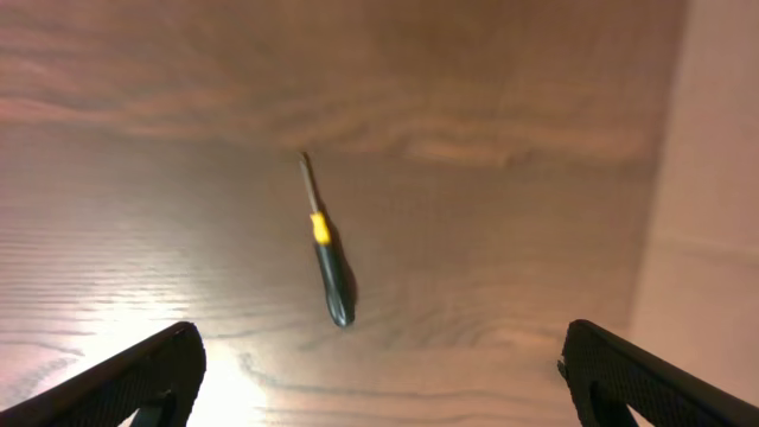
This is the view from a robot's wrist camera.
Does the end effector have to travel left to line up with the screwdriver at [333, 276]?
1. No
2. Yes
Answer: 2. Yes
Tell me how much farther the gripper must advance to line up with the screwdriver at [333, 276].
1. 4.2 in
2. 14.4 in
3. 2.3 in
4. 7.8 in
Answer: 4. 7.8 in
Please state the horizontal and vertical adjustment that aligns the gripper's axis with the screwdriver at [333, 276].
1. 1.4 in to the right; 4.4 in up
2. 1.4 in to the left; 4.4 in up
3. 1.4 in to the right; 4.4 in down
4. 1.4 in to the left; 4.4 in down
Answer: 4. 1.4 in to the left; 4.4 in down
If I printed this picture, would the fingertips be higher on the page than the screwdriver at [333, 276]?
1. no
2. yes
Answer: 1. no
